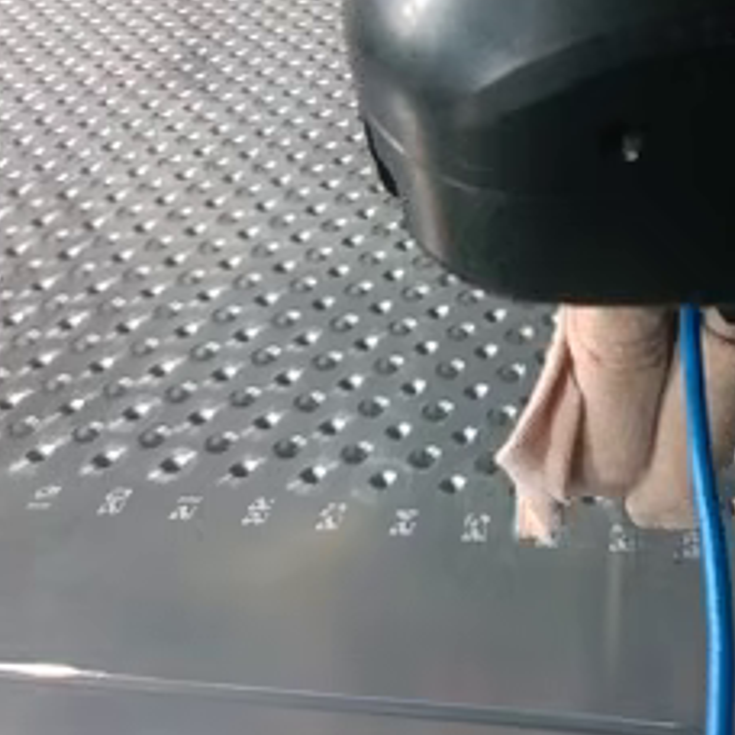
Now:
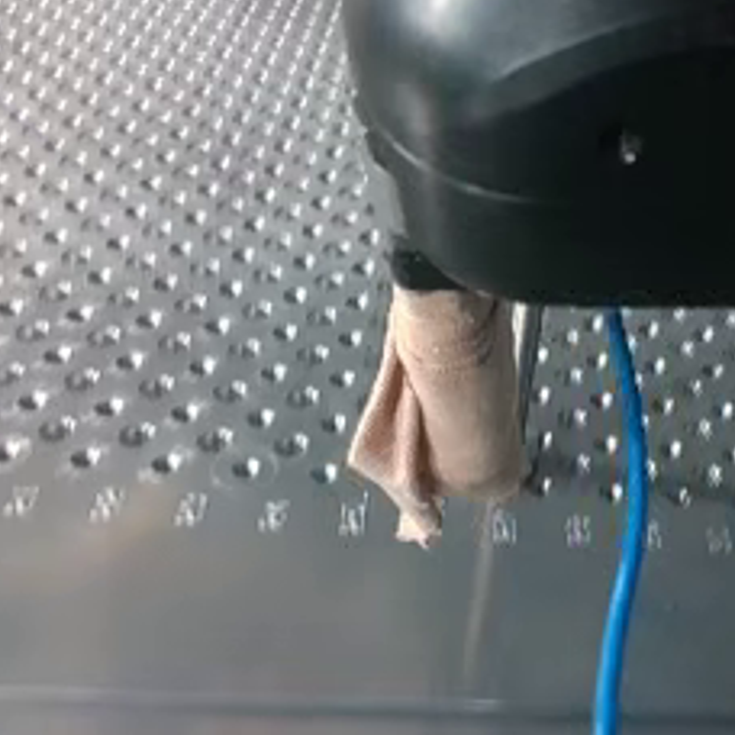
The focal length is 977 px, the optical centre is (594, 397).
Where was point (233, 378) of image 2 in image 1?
[377, 393]
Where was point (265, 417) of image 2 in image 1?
[403, 430]
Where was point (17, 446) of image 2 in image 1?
[185, 459]
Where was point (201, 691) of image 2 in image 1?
[328, 693]
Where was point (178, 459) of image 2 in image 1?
[324, 471]
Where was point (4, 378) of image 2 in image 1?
[178, 396]
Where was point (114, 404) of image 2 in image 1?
[271, 419]
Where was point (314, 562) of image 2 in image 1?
[438, 572]
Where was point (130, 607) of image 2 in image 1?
[271, 611]
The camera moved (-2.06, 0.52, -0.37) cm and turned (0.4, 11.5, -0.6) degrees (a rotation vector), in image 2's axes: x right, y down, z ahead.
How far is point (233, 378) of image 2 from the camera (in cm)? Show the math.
In image 1: (377, 393)
Lens distortion: small
Corrected for the turn = (377, 393) rotated by (-0.4, -11.5, 0.6) degrees = (159, 396)
Parallax in x = 159 - 233 = -74 px
Pixels from centre = 159 - 594 = -435 px
Depth = (focal length * move right - pixels from centre * move ahead) / parallax = (977 * (-2.06) - (-435) * (-0.37)) / (-74) = (-2012.62 - 160.95) / (-74) = -2173.57 / (-74) = 29.4 cm
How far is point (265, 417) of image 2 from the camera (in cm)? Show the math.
In image 1: (403, 430)
Lens distortion: small
Corrected for the turn = (403, 430) rotated by (-0.4, -11.5, 0.6) degrees = (188, 436)
Parallax in x = 188 - 265 = -77 px
Pixels from centre = 188 - 594 = -406 px
Depth = (focal length * move right - pixels from centre * move ahead) / parallax = (977 * (-2.06) - (-406) * (-0.37)) / (-77) = (-2012.62 - 150.22) / (-77) = -2162.84 / (-77) = 28.1 cm
